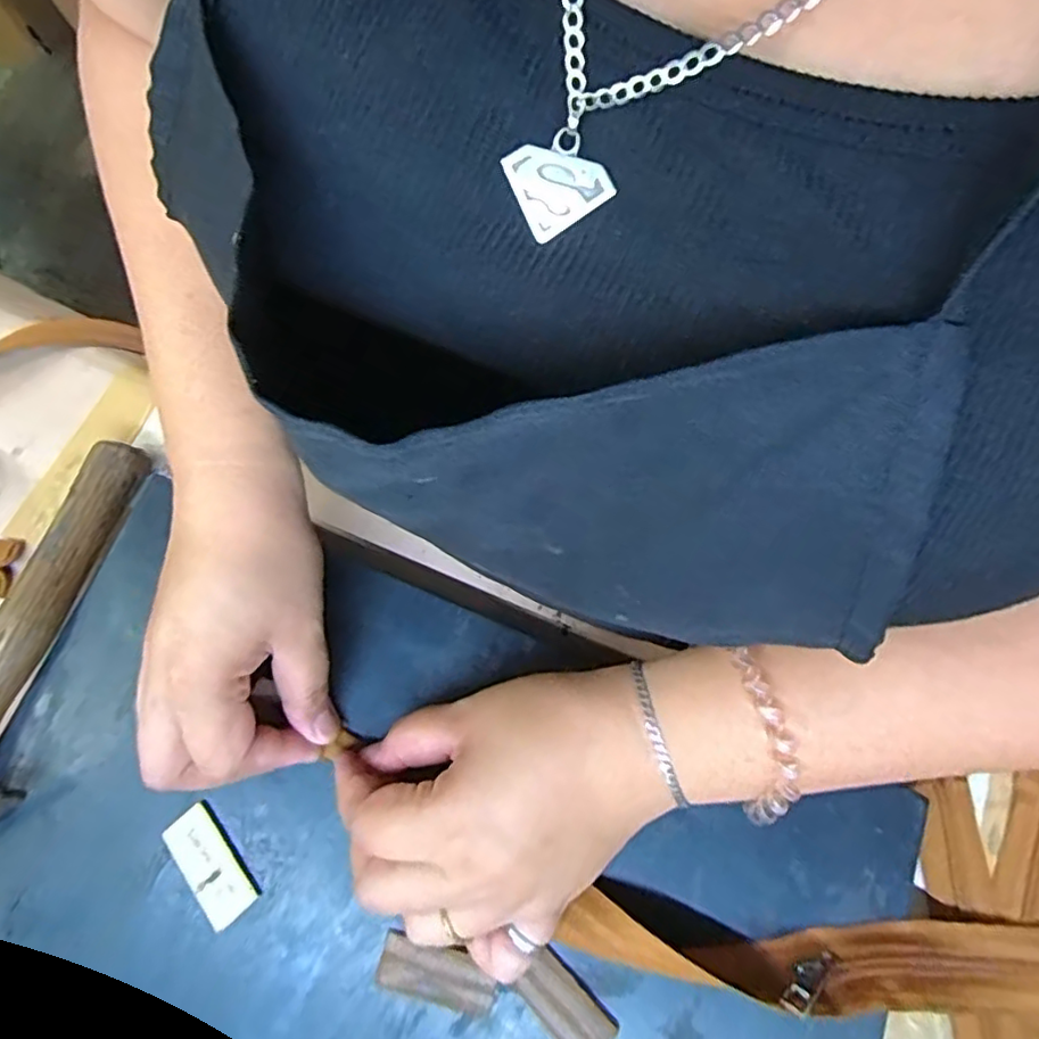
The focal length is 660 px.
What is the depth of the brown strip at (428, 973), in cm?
27.7
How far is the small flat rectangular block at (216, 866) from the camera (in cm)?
29.4
